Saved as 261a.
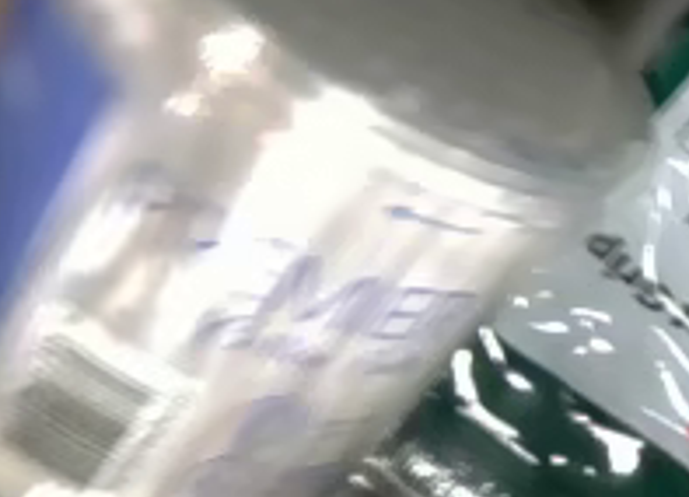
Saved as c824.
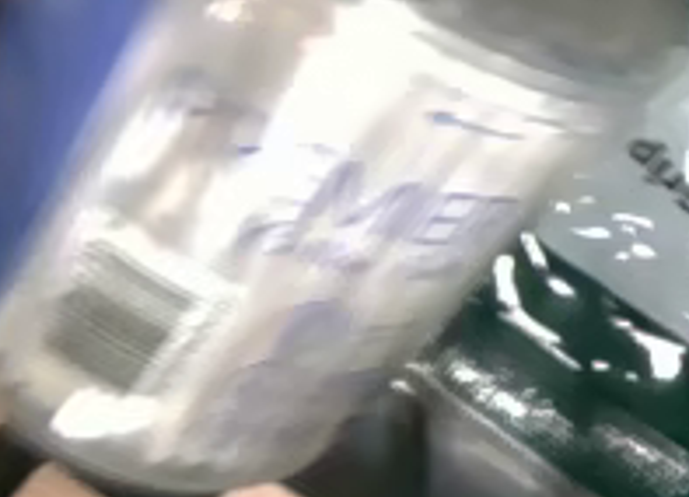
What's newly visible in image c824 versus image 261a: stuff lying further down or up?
Down.
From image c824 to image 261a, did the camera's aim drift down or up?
Up.
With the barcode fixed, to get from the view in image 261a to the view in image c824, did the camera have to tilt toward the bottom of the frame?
Yes.
